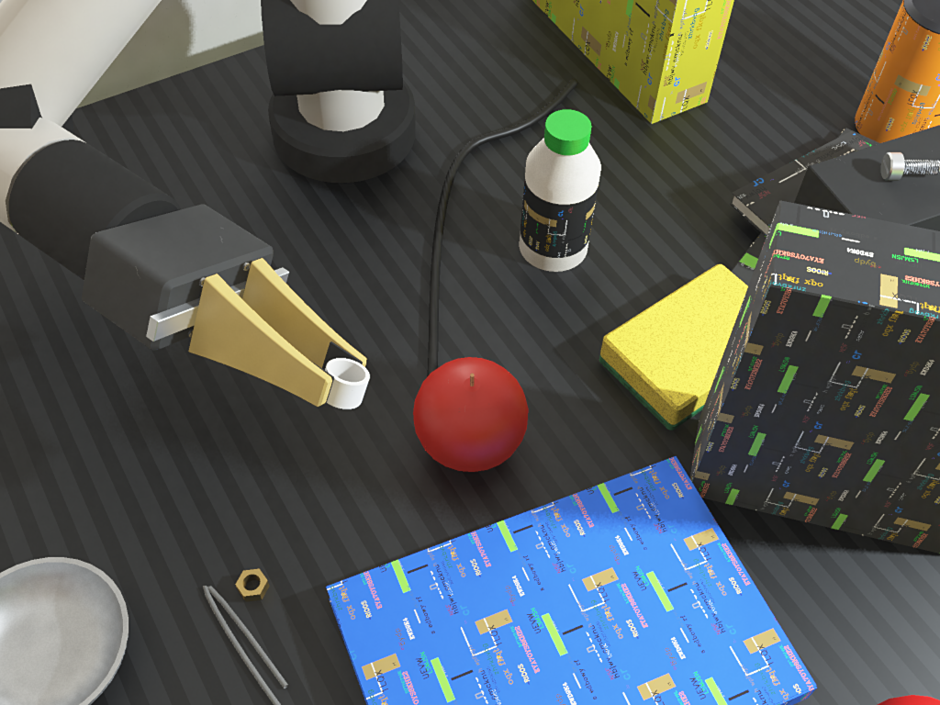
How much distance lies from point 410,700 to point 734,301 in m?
0.34

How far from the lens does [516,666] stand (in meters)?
0.57

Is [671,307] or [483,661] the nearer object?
[483,661]

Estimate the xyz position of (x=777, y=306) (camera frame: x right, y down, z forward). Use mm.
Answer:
(147, -22, 497)

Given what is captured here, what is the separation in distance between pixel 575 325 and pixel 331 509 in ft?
0.71

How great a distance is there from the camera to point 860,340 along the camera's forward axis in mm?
501

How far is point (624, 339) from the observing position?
2.268ft

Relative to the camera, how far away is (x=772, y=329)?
0.51 metres

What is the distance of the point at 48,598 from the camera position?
1.962ft

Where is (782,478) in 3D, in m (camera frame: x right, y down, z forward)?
(0.184, 0.074, 0.612)

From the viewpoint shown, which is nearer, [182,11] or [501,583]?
[501,583]

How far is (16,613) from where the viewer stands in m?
0.59

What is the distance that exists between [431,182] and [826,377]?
1.252 ft

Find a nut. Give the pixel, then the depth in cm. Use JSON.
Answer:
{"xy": [249, 577], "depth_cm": 61.1}

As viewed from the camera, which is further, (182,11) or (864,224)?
(182,11)

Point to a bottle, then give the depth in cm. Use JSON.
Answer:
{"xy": [559, 194], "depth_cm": 69.6}

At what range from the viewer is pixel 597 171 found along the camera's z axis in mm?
702

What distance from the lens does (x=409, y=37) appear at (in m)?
0.92

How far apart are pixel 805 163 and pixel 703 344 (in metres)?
0.21
